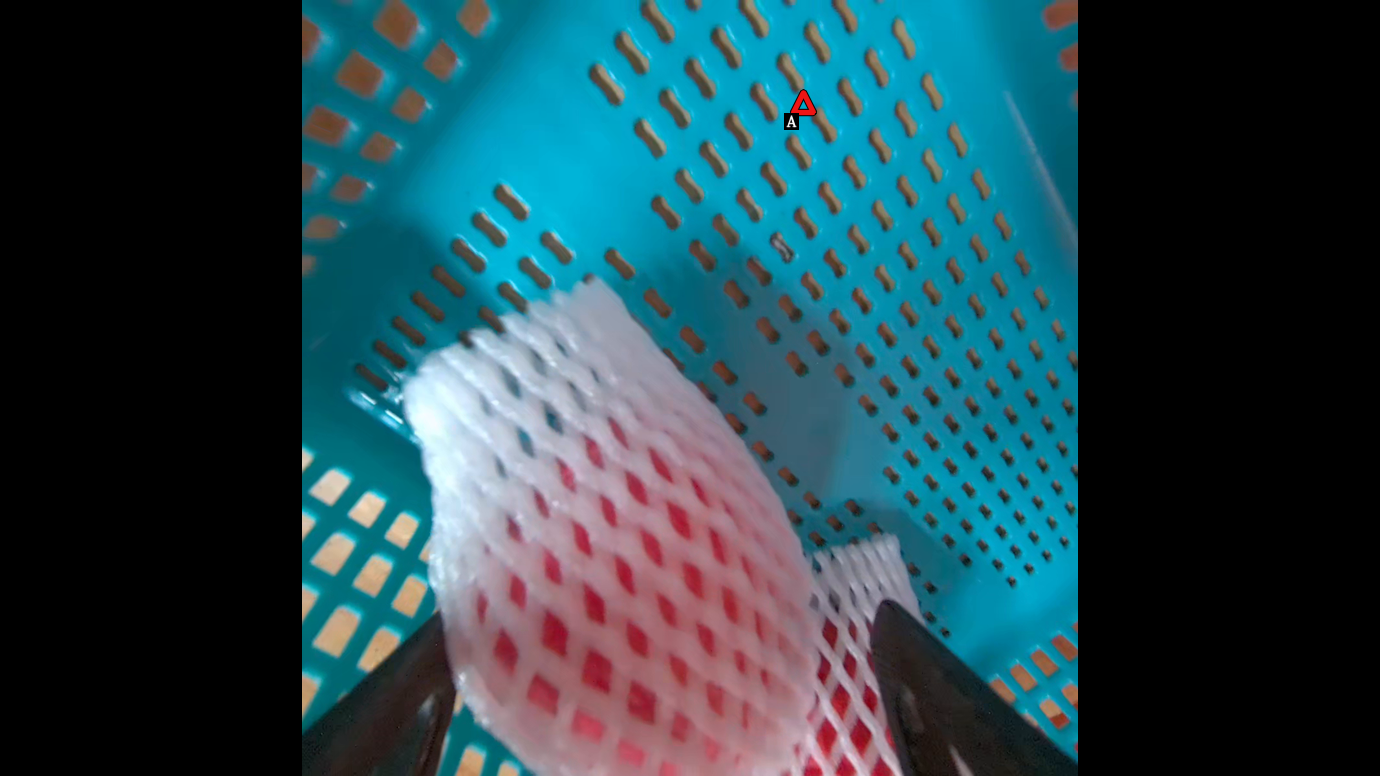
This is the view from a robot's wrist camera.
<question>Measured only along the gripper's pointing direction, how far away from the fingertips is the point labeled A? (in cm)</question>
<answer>Around 7.3 centimetres forward.</answer>
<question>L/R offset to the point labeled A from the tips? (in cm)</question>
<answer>3.5 centimetres to the right.</answer>
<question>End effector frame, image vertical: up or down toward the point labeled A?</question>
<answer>Up, as the camera sees it.</answer>
